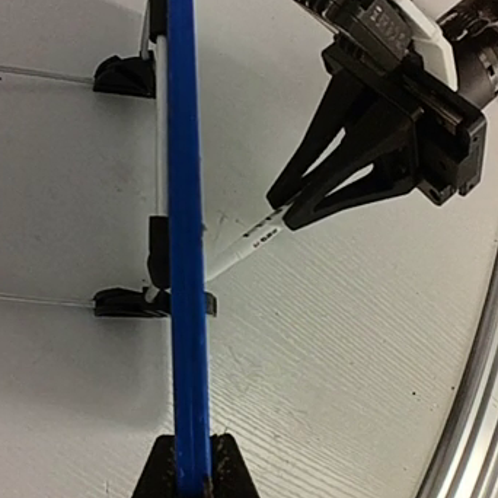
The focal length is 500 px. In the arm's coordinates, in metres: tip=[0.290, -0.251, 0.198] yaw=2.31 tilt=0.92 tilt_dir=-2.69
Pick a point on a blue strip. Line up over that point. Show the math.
Blue strip: pixel (184, 223)
Where the gripper would land: (87, 421)
Gap right in the image ≈ -0.011 m, after correcting for the viewing angle (in raw pixels, the point is right of the landing spot)
Gap up in the image ≈ 0.040 m
Image right, in the arm's axes = (cos(yaw), sin(yaw)) = (cos(2.31), sin(2.31)) = (-0.674, 0.739)
Image up, in the arm's axes = (-sin(yaw), cos(yaw)) = (-0.739, -0.674)
Move = gap right * image right + gap up * image up = -0.011 * (-0.674, 0.739) + 0.040 * (-0.739, -0.674) = (-0.022, -0.035) m
Goal = tip + move = (0.290, -0.251) + (-0.022, -0.035) = (0.268, -0.286) m
Length of the move = sqrt((-0.022)^2 + (-0.035)^2) = 0.041 m
Lined up to begin with (within 0.02 m)? 0.041 >= 0.02, so no
